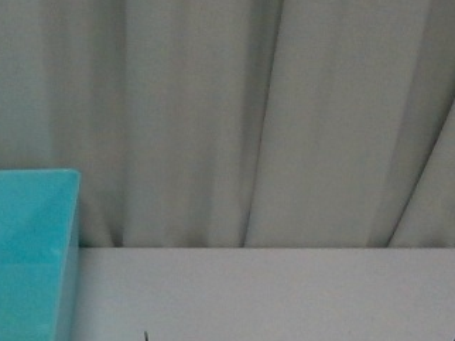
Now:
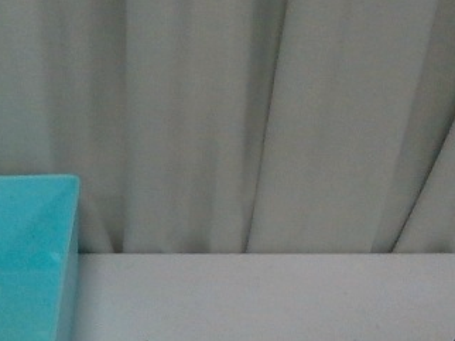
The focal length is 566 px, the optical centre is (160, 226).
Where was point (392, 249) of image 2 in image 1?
[387, 244]
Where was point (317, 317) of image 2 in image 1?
[313, 309]
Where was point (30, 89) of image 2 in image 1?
[31, 85]
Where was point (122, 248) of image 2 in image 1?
[122, 242]
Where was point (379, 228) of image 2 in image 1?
[375, 222]
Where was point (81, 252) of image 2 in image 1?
[81, 246]
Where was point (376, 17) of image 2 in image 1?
[371, 14]
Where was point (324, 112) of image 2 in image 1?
[320, 107]
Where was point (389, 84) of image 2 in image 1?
[384, 79]
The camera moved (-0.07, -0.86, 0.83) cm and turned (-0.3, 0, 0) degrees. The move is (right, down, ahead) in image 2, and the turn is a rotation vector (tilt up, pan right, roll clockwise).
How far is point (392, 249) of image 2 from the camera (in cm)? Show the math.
Same point in image 1: (387, 244)
Lens distortion: small
Without the rotation = (387, 244) rotated by (0.3, 0, 0) degrees = (387, 241)
Parallax in y = 241 - 249 = -8 px, too small to triangulate
Depth by eye: about 59.6 cm
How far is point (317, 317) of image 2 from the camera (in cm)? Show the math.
Same point in image 1: (313, 309)
Lens distortion: small
Without the rotation = (313, 309) rotated by (0.3, 0, 0) degrees = (313, 306)
Parallax in y = 306 - 317 = -11 px
Pixels from centre = 306 - 226 = 80 px
Depth = (focal length * move down - pixels from centre * move ahead) / parallax = (566 * (-0.86) - 80 * 0.83) / (-11) = (-486.76 - 66.4) / (-11) = -553.16 / (-11) = 50.3 cm
